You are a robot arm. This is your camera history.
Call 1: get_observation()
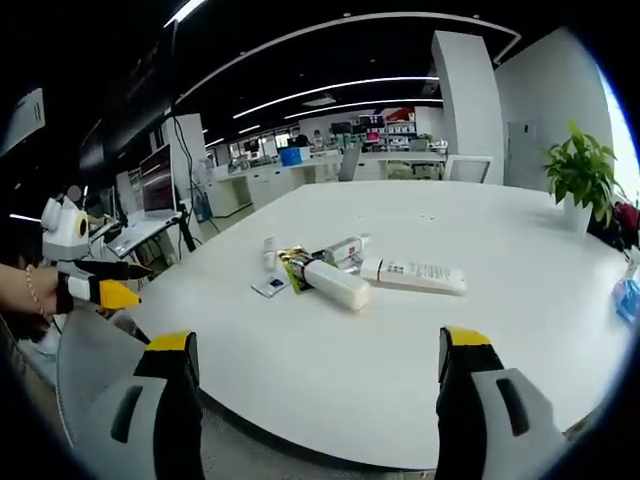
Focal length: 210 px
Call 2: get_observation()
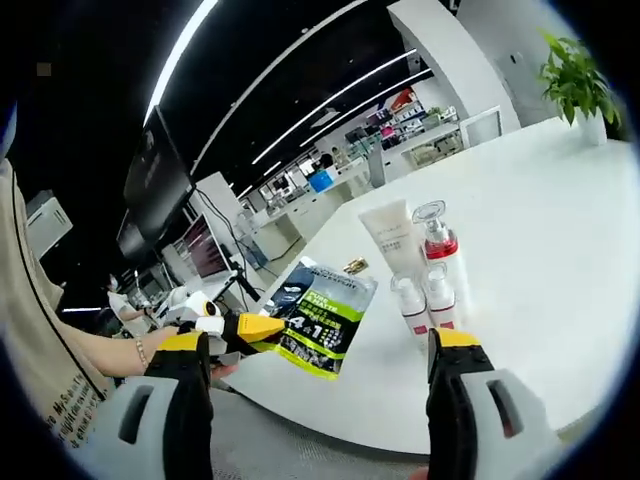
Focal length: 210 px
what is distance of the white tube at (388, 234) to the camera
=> 226 mm from the camera.
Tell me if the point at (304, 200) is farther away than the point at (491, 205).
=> Yep.
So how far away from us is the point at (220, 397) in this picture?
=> About 277 mm from the camera.
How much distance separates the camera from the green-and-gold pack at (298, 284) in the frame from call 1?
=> About 385 mm from the camera.
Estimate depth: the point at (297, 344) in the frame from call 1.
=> That's 261 mm.
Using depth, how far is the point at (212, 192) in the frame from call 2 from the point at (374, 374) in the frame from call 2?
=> Roughly 4769 mm.
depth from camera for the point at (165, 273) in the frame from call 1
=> Somewhere near 506 mm.
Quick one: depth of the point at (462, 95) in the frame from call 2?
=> About 1518 mm from the camera.
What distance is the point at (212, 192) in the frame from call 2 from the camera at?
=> Roughly 4168 mm.
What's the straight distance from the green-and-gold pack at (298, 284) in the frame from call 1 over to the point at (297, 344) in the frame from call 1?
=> They're about 137 mm apart.
